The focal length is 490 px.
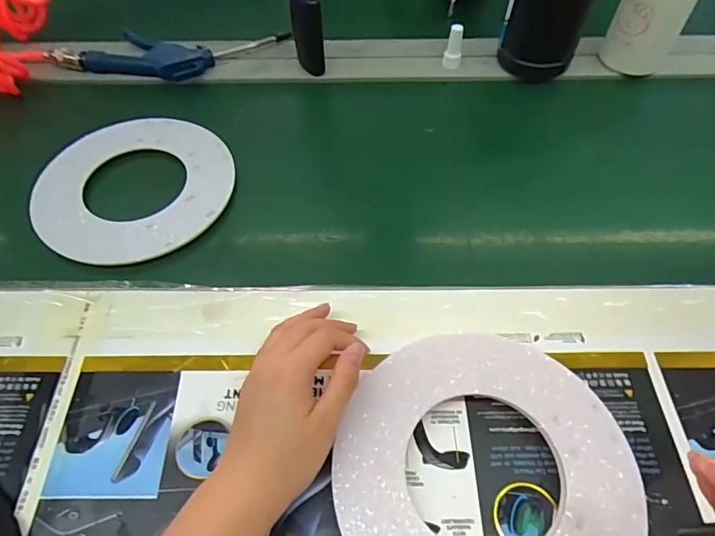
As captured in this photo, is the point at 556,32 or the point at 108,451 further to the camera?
the point at 556,32

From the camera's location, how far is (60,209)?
0.46 m

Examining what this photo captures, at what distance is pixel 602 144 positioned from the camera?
698 mm

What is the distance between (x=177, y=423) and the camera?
0.36 m

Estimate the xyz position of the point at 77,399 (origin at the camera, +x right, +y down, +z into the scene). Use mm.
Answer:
(-214, 100, 369)

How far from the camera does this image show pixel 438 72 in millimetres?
606

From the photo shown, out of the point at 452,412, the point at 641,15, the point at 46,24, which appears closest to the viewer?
the point at 452,412

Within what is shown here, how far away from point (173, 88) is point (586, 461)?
1.866 feet

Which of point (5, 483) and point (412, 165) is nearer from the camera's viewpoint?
point (5, 483)

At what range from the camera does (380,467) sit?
12.70 inches

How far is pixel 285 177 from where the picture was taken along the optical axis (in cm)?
53.7

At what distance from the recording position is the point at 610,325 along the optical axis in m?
0.40

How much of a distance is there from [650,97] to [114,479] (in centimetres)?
74.2

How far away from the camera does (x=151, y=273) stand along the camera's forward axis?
1.450 feet

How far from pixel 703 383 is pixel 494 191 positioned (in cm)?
38.7

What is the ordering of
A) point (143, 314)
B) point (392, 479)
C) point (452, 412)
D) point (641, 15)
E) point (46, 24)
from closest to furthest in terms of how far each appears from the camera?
point (392, 479), point (452, 412), point (143, 314), point (641, 15), point (46, 24)

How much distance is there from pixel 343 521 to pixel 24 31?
2.310 feet

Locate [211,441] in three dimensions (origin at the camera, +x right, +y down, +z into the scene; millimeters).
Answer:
(-106, 126, 352)

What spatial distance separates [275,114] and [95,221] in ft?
0.76

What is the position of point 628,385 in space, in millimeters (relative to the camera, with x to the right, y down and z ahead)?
(205, 89, 373)

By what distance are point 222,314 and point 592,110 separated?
1.780 ft

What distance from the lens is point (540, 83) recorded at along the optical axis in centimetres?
59.5

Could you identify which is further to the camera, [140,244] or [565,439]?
[140,244]
